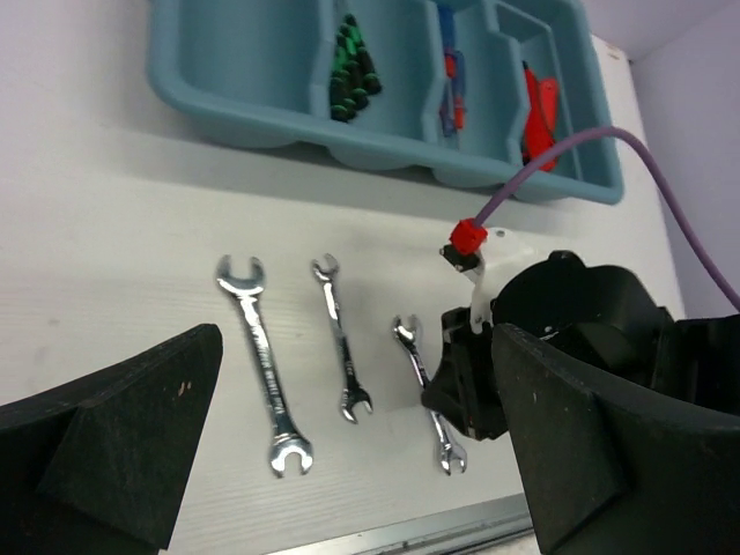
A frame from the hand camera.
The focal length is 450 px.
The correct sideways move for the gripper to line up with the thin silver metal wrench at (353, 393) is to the left.
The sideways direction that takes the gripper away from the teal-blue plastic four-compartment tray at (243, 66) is right.
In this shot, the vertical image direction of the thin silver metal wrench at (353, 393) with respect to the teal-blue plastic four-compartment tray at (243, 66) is down.
